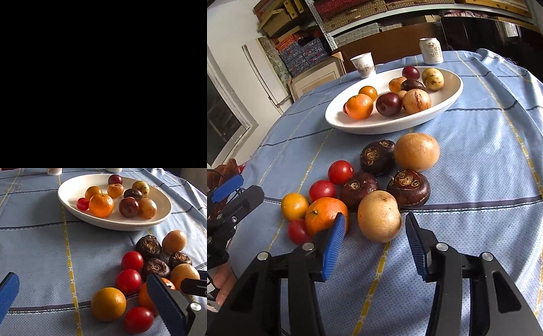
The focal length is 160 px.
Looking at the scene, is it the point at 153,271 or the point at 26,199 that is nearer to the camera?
the point at 153,271

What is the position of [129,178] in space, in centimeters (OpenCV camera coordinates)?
(7.9, -20.7, 41.2)

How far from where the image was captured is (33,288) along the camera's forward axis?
0.183 metres

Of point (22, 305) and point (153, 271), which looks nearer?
point (22, 305)

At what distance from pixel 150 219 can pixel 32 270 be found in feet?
0.793

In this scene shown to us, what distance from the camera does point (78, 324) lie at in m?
0.160

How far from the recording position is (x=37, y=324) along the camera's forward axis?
150mm

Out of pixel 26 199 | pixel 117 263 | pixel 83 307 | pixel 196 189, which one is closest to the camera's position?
pixel 83 307

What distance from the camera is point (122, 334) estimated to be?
0.156 metres

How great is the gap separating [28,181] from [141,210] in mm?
372

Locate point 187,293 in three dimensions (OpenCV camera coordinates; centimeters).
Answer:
(10.1, 5.2, 16.3)

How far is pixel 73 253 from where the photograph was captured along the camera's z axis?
23.2 centimetres

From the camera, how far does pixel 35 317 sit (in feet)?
0.513

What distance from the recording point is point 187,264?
19.5cm

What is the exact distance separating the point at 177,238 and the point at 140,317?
14.4 centimetres

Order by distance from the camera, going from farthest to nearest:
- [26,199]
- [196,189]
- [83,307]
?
1. [196,189]
2. [26,199]
3. [83,307]

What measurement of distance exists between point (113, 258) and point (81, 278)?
5.8 centimetres

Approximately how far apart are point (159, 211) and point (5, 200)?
374mm

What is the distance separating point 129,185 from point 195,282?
33.9cm

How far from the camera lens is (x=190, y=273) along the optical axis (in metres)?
0.184

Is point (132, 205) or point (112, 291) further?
point (132, 205)

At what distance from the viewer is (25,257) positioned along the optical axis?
21.5 centimetres

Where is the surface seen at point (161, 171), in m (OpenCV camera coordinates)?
(0.273, -0.345, 0.599)
